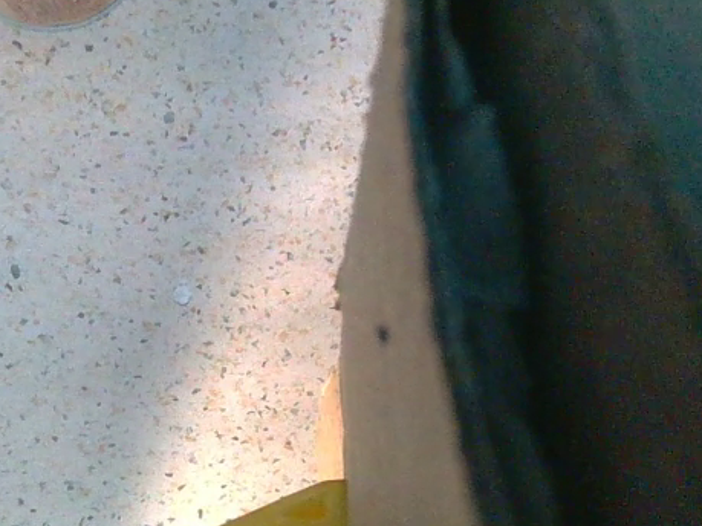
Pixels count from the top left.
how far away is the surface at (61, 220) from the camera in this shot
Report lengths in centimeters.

Close to 23.6cm.

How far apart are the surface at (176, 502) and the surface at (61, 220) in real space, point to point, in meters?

Around 0.125m.

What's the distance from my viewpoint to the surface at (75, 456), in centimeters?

Its depth is about 23.9cm.

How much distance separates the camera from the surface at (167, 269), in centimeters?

24.4cm.

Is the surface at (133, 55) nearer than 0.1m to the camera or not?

No.

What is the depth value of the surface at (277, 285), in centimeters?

About 25.3cm from the camera.

